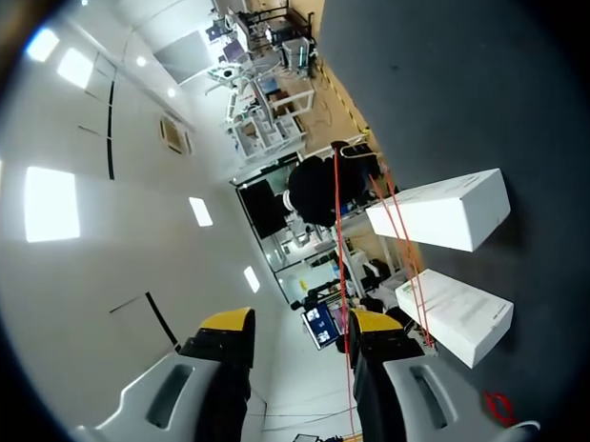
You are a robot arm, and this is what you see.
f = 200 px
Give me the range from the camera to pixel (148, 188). 84.2 in
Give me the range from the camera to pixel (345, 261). 75.4 in
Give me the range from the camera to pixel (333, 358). 110.4 in
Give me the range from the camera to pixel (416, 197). 10.2 in
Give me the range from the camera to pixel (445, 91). 7.0 in
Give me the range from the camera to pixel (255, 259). 229.2 in
